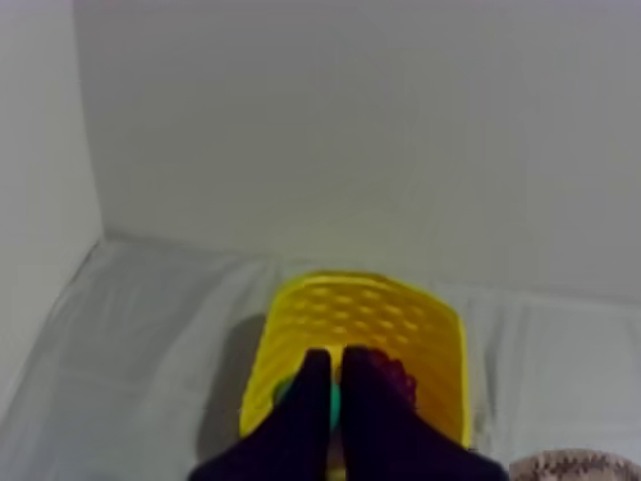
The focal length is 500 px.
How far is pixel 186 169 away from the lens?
61.8 cm

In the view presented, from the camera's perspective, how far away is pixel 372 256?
667 mm

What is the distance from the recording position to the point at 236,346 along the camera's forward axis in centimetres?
57.1

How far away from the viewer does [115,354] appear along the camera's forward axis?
0.544 m

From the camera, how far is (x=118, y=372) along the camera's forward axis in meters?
0.524

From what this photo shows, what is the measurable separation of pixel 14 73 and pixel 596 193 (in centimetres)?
70.6

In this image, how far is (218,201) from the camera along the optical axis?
643mm

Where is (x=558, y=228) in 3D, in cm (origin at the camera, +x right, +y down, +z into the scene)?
(31.7, -1.7, 60.7)

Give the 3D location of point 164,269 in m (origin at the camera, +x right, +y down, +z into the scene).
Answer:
(-0.216, 0.040, 0.663)

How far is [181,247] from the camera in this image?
0.694 meters

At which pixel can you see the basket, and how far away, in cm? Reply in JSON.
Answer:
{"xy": [407, 314], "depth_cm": 53.0}

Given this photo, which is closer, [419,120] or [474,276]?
[419,120]

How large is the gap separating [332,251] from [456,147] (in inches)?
8.60

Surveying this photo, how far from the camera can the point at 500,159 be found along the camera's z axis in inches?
22.14

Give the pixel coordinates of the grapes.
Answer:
[403, 379]

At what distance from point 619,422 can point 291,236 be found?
497 mm

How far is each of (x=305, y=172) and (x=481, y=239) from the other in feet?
0.813

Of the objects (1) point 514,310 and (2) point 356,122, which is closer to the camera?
(2) point 356,122

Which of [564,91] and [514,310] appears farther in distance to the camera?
[514,310]
